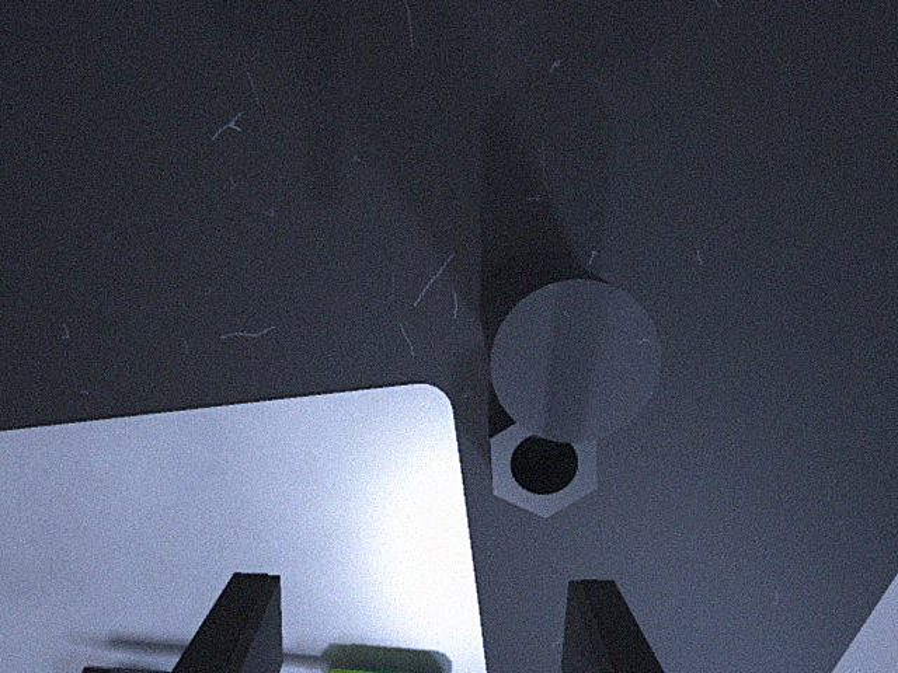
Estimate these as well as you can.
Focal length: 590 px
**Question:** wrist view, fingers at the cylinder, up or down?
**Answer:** up

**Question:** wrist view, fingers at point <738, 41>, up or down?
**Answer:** up

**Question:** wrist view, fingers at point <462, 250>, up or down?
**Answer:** up

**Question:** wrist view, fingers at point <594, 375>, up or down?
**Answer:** up

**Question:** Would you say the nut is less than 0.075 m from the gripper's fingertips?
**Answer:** no

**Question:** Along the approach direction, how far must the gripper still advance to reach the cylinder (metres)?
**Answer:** 0.03 m

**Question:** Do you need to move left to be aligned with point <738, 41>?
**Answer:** no

